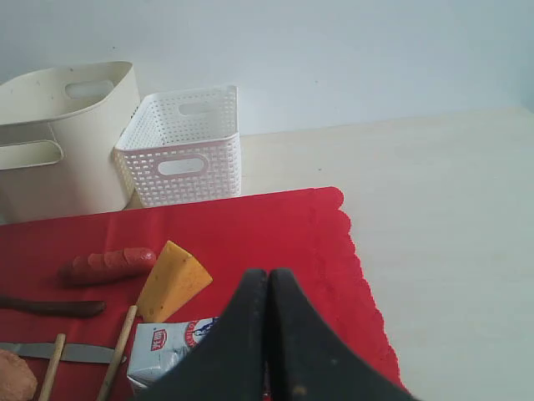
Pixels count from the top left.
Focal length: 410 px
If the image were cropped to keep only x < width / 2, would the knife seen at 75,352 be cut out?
no
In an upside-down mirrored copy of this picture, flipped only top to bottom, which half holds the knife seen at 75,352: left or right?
left
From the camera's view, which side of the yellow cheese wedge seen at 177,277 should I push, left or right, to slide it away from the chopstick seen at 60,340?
left
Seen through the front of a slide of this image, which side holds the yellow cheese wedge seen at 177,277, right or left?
left
